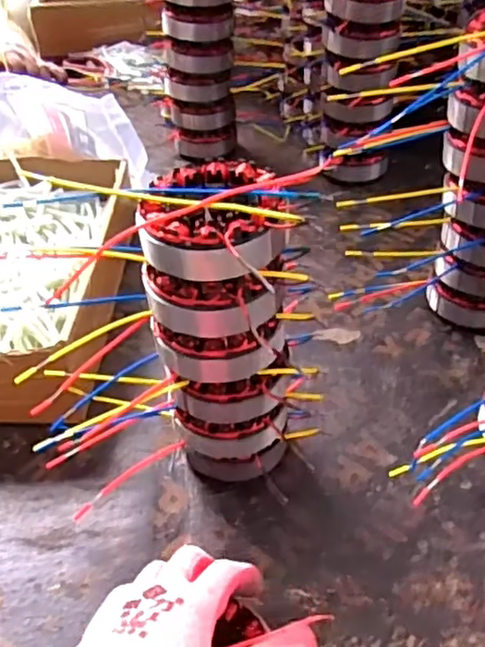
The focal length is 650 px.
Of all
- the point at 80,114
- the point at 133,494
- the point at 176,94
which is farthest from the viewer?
the point at 176,94

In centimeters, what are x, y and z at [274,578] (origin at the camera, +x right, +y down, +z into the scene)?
(2.2, 17.2, 44.1)

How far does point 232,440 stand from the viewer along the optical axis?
0.464 meters

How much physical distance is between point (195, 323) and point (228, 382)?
4.8 centimetres

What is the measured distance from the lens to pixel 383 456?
517mm

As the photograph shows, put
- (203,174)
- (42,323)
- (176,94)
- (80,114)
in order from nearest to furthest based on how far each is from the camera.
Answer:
(203,174)
(42,323)
(80,114)
(176,94)

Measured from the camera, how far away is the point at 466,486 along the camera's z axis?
49.1cm

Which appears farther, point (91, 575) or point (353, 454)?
point (353, 454)

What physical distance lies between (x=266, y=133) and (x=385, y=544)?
630 mm

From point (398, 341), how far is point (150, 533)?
29.0cm

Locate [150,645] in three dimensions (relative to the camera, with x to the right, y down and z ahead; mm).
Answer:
(-45, 158, 319)

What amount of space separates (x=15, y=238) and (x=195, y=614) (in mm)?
450

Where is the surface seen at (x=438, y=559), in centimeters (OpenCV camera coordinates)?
(13.4, 16.2, 44.9)

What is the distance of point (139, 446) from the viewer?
0.536 m

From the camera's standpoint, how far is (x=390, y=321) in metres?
0.636

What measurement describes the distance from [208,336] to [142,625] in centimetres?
16.2

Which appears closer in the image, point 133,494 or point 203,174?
point 203,174

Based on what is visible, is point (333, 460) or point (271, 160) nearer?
point (333, 460)

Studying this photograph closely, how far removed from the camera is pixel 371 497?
1.596 ft

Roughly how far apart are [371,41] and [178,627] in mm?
631

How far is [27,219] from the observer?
68.0 cm

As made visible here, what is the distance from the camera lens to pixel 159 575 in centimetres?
37.6

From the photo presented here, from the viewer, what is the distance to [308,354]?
60.2 cm
